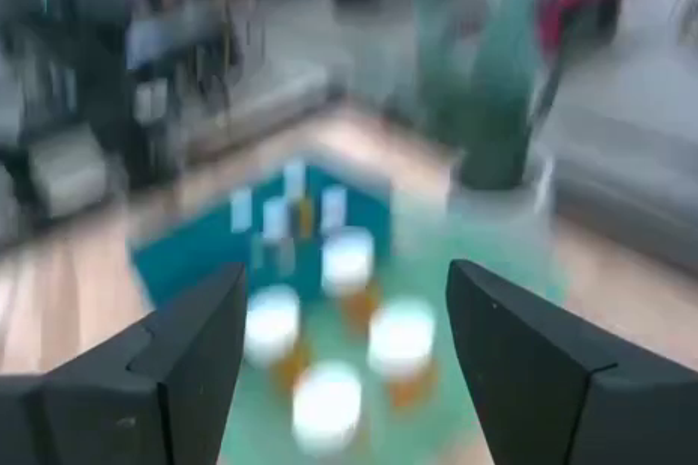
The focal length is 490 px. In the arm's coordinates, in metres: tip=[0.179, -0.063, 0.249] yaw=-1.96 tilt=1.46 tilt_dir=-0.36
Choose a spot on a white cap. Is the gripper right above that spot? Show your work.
White cap: pixel (328, 393)
Where the gripper would land: below the picture
Gap right in the picture ≈ -0.049 m
Gap up in the picture ≈ 0.139 m
Picture right, in the arm's axes = (cos(yaw), sin(yaw)) = (cos(-1.96), sin(-1.96)) = (-0.379, -0.925)
Picture up, in the arm's axes = (-sin(yaw), cos(yaw)) = (0.925, -0.379)
Move = gap right × picture right + gap up × picture up = -0.049 × (-0.379, -0.925) + 0.139 × (0.925, -0.379) = (0.147, -0.007) m
New position = tip + move = (0.179, -0.063) + (0.147, -0.007) = (0.326, -0.070) m
Length of the move = √(0.147² + (-0.007)²) = 0.147 m
Lined up (within 0.02 m)? 0.147 ≥ 0.02, so no
